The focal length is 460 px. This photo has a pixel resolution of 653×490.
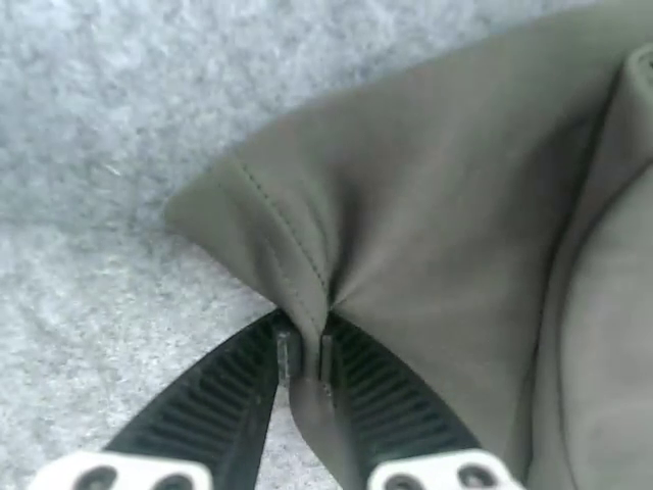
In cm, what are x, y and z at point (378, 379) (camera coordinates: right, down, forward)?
(0.9, 2.9, 10.1)

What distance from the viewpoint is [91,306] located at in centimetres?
11.9

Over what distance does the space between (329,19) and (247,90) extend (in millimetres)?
22

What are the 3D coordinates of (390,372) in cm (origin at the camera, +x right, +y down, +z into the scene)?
(1.2, 2.8, 10.3)

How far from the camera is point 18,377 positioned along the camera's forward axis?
0.416 ft

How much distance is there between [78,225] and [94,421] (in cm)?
6.2

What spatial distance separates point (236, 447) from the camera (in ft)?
0.273

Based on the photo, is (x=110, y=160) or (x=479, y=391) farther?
(x=479, y=391)

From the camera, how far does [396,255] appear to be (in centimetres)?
12.2

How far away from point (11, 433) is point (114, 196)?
0.278 feet

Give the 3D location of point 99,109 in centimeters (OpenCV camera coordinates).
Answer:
(-5.1, -2.9, 9.9)

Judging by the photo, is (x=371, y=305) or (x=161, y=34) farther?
(x=371, y=305)

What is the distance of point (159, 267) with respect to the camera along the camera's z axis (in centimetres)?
11.6

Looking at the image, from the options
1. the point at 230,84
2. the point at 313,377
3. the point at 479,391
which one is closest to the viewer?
the point at 230,84

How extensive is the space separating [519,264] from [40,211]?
0.124 m

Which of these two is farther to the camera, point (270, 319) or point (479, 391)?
point (479, 391)

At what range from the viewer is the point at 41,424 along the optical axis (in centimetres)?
13.4

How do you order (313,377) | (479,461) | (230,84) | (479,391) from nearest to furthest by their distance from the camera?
(479,461)
(230,84)
(313,377)
(479,391)

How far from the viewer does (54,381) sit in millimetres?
128

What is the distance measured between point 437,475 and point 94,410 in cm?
10.4

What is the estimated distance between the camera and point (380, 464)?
0.079 m

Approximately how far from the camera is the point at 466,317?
0.445 ft

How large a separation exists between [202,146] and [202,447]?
63 mm
